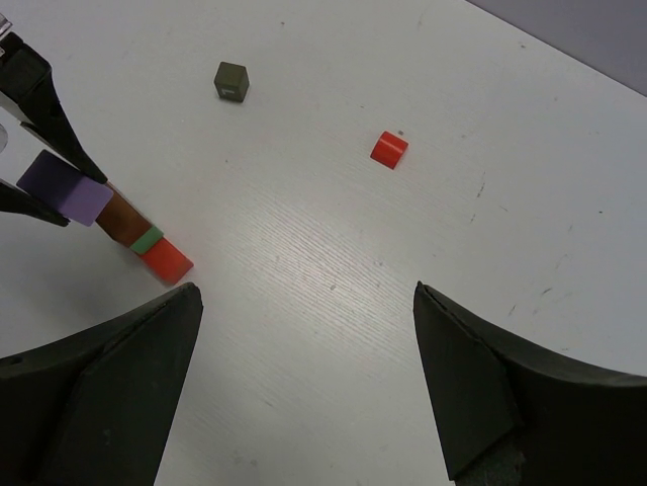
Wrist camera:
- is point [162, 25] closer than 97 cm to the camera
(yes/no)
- Yes
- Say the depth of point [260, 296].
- Maybe 40.5 cm.
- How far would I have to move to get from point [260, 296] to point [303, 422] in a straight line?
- Around 12.9 cm.
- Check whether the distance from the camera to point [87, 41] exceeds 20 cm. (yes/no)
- Yes
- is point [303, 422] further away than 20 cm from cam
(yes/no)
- Yes
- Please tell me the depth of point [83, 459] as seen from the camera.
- Its depth is about 7.7 cm.
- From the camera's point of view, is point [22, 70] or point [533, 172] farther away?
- Point [533, 172].
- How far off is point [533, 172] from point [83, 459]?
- Best guess: 48.9 cm.
